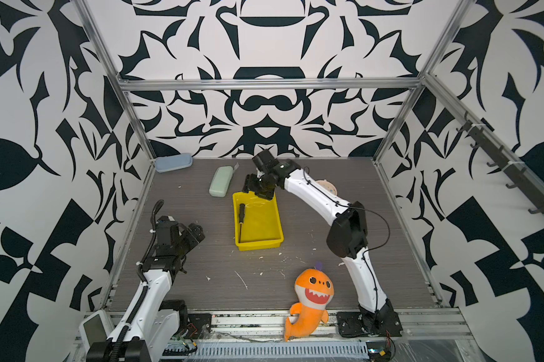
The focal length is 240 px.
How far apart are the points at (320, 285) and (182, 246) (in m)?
0.452
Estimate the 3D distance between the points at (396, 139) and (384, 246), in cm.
77.3
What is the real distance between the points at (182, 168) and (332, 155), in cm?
78.9
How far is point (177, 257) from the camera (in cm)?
64.6
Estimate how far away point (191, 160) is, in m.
1.194
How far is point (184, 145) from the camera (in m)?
1.216
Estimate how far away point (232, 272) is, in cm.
87.0
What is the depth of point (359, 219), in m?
0.580
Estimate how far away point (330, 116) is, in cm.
109.7
